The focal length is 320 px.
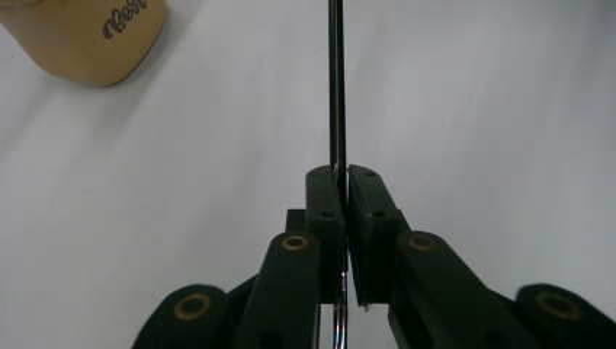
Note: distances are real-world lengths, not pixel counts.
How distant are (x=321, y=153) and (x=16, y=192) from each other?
0.573 ft

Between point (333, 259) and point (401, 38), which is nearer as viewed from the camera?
point (333, 259)

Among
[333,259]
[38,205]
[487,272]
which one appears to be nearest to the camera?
[333,259]

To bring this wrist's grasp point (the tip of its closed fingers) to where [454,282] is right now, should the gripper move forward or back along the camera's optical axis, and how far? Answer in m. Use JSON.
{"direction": "back", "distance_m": 0.060}

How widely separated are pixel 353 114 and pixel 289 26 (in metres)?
0.07

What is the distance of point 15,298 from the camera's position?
6.39 inches

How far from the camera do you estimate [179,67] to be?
0.19 metres

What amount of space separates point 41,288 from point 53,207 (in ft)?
0.14

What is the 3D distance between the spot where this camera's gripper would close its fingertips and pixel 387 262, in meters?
0.05

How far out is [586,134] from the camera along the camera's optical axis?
6.62 inches

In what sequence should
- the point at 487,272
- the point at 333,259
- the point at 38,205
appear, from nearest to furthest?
the point at 333,259 → the point at 487,272 → the point at 38,205

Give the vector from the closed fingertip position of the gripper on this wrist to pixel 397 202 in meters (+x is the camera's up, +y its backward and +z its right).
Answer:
(-0.007, -0.051, 0.037)

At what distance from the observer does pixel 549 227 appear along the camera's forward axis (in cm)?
15.7

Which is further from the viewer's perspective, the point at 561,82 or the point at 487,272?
the point at 561,82

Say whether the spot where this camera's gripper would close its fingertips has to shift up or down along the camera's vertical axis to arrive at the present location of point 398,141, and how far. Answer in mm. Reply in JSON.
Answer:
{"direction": "up", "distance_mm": 25}

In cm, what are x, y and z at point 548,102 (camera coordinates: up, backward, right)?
(4.0, -17.4, 13.3)

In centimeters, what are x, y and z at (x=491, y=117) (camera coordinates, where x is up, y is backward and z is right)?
(3.2, -17.4, 10.2)

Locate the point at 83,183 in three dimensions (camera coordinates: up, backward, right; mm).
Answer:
(-5, -177, -127)

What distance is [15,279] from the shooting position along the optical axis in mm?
165

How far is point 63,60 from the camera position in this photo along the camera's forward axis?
6.51 inches

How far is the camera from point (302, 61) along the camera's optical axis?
0.19m

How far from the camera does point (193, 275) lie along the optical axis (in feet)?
0.53

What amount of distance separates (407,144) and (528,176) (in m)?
0.06

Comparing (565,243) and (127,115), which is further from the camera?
(127,115)

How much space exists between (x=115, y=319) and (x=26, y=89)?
0.503 ft

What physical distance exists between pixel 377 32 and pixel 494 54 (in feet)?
0.23

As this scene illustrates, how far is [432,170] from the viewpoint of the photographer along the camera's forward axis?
16.8cm
